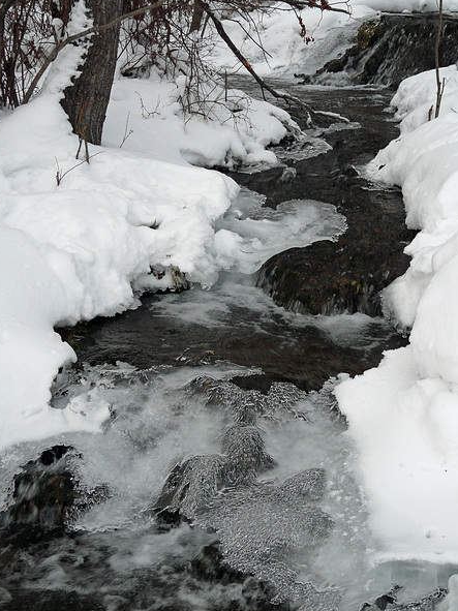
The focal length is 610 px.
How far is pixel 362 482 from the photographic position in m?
2.76

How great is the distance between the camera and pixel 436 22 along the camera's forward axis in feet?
37.2

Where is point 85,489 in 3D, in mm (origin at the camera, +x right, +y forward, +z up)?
(-673, 2872, -861)

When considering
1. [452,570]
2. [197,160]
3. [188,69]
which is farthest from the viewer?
[188,69]

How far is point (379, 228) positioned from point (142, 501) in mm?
3448

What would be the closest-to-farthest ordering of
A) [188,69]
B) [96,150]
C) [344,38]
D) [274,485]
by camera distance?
1. [274,485]
2. [96,150]
3. [188,69]
4. [344,38]

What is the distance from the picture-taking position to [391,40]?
11884 millimetres

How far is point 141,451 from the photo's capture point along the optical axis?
3.10 m

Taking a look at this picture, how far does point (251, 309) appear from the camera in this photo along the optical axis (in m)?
4.53

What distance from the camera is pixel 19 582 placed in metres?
2.48

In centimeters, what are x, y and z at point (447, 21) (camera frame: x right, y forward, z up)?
(392, 1098, 511)

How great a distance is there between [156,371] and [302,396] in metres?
0.88

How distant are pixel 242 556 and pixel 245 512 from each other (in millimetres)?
234

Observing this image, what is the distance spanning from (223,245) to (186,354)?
1.50m

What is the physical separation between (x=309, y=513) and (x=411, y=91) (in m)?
7.88

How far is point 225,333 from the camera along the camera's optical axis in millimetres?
4172

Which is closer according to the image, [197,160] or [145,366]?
[145,366]

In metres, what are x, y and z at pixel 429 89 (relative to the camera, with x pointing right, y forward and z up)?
(2.76, 8.40, 2.97)

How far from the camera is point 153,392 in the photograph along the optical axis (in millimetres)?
3489

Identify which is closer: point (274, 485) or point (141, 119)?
point (274, 485)

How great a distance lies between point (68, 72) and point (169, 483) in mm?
3928

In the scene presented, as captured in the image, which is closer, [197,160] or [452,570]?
[452,570]

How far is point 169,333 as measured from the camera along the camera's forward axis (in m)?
4.14
